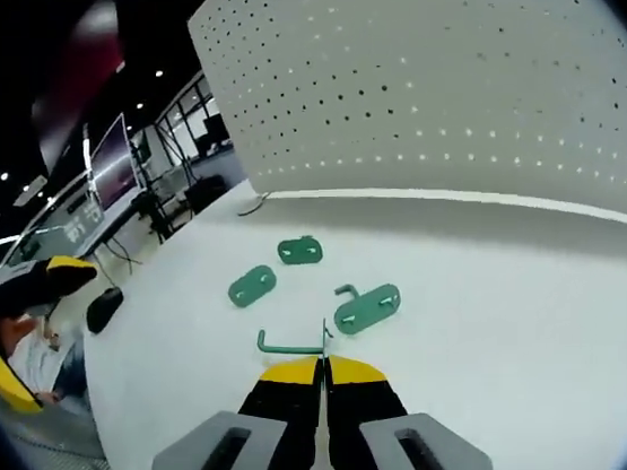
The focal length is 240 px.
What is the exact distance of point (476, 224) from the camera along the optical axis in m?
0.182

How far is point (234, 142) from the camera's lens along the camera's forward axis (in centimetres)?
36.9

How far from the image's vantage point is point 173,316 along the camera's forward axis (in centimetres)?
22.0

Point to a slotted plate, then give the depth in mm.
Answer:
(368, 306), 137 mm

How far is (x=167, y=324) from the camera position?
0.213 metres

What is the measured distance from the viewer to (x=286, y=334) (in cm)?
16.0

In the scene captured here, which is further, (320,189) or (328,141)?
(320,189)

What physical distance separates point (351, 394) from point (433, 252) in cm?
14.3

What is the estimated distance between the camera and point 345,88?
0.218 metres

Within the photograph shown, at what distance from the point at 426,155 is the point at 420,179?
0.097 ft

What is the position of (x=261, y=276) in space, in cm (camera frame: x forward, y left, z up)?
(20.1, 4.5, -3.5)

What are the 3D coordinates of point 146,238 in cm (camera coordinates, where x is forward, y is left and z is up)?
(350.0, 298.5, -3.5)

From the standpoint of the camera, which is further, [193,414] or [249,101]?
[249,101]

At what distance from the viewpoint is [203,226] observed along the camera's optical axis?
0.418 meters

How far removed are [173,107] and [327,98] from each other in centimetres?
571.0

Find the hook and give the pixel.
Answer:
(290, 349)

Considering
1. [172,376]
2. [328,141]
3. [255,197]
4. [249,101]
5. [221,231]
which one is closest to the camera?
[172,376]

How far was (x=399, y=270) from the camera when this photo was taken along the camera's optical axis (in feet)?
0.572

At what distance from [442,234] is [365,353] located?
0.410 feet
